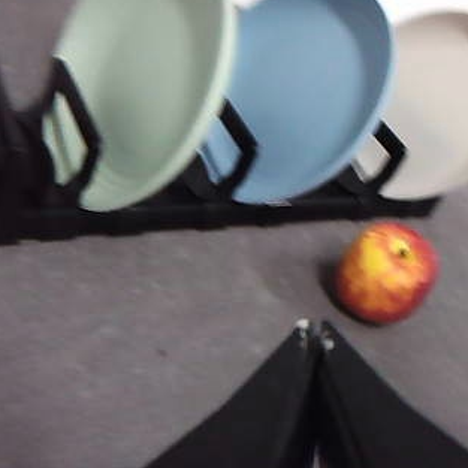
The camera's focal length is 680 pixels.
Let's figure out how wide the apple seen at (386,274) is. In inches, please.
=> 2.5
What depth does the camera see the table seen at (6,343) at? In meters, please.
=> 0.385
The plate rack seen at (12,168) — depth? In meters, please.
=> 0.408
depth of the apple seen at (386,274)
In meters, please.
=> 0.474
